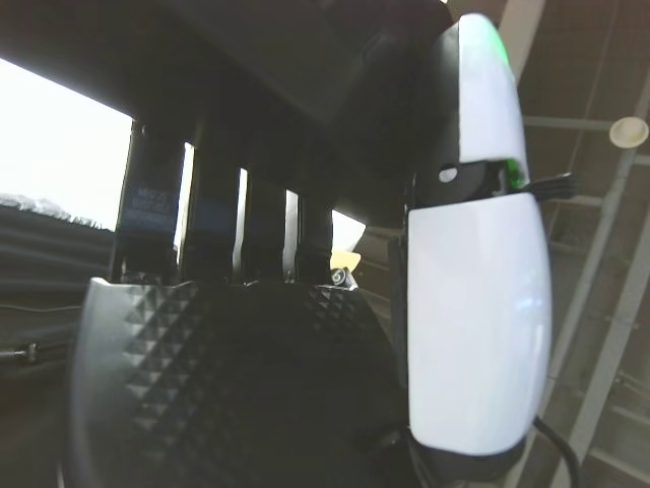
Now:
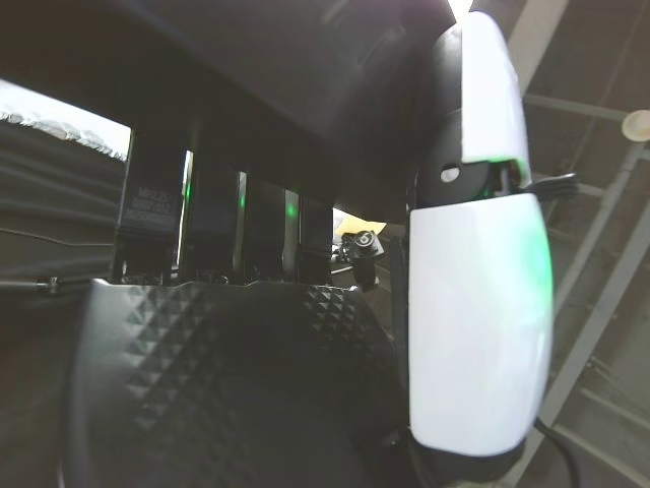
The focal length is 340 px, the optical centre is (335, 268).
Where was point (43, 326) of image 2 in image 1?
[22, 397]
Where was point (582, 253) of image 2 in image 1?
[590, 265]
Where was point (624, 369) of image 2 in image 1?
out of view
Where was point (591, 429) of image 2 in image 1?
[631, 450]
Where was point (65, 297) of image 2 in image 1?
[46, 364]
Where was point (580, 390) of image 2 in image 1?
[612, 409]
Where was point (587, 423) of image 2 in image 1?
[626, 444]
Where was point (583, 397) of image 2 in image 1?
[617, 415]
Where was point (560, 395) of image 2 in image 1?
[591, 417]
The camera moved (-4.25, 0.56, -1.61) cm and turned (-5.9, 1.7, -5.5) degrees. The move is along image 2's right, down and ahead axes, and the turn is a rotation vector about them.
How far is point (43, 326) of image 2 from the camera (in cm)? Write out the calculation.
Match in image 1: (22, 397)
Lens distortion: too large to triangulate
Depth ≈ 45.3 cm
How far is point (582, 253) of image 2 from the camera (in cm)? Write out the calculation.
Match in image 1: (590, 265)
Lens distortion: small
With the camera's turn undone = (590, 265) rotated by (5.9, -1.7, 5.5) degrees = (576, 254)
Parallax in x = 576 − 582 = -6 px, too small to triangulate
Depth ≈ 190.2 cm
